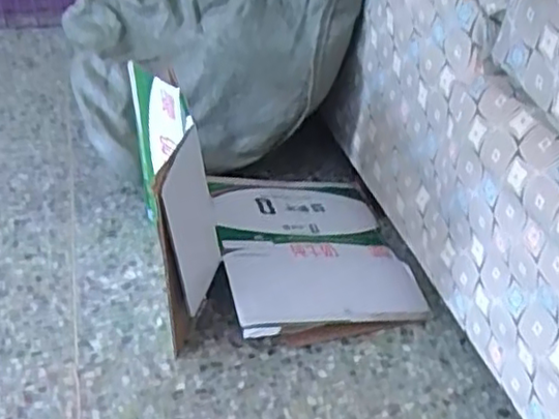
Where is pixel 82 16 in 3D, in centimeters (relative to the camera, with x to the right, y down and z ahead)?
(-40.5, -39.7, 148.2)

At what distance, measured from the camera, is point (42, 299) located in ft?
3.783

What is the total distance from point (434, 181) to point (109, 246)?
0.579 meters

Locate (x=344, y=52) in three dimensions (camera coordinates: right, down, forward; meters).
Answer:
(0.118, -0.286, 1.317)

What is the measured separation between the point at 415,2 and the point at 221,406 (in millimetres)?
654

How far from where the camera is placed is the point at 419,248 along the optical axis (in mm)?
1183

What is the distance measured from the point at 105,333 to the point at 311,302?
1.079 ft

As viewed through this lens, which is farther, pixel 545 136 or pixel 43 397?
pixel 43 397

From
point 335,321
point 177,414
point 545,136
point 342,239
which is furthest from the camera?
point 342,239

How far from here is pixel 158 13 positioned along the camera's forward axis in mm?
1428

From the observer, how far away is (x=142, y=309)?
1.174 metres

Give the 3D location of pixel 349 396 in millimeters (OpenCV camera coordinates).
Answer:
(103, 275, 1055)

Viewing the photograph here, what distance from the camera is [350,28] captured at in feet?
4.252

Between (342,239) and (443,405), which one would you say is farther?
(342,239)

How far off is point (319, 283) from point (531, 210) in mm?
397

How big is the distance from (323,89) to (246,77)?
145 mm

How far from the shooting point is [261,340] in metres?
1.113

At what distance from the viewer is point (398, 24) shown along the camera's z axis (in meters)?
1.136

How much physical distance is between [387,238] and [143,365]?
0.513 metres

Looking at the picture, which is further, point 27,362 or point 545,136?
point 27,362

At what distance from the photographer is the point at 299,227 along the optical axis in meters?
1.297

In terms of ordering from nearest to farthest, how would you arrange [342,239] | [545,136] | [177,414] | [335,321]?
1. [545,136]
2. [177,414]
3. [335,321]
4. [342,239]

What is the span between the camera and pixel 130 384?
105.5 cm
